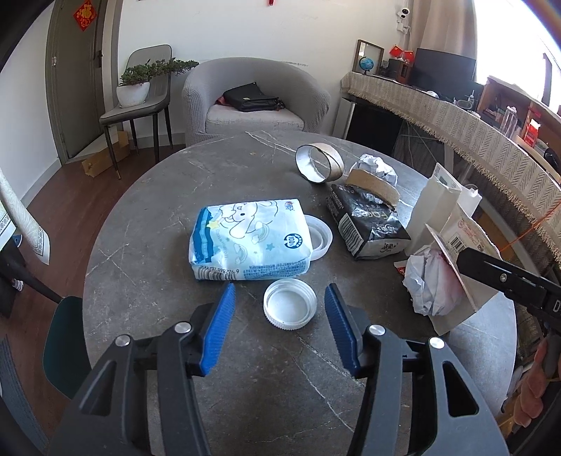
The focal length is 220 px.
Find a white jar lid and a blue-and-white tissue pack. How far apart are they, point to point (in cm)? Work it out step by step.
White jar lid: pixel (290, 303), depth ≈ 12.4 cm
Blue-and-white tissue pack: pixel (250, 239), depth ≈ 12.8 cm
Gap across the image ≈ 4.5 cm
Depth gap = 12.8 − 12.4 = 0.4 cm
Straight-line distance = √(gap across the image² + depth gap²) = √(4.5² + 0.4²) = 4.5 cm
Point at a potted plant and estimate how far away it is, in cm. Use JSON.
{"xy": [135, 91], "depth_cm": 82.6}
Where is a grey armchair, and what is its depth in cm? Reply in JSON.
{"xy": [257, 120], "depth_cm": 90.7}
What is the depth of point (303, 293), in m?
0.13
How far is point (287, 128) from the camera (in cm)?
96.6
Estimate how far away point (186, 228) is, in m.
0.16
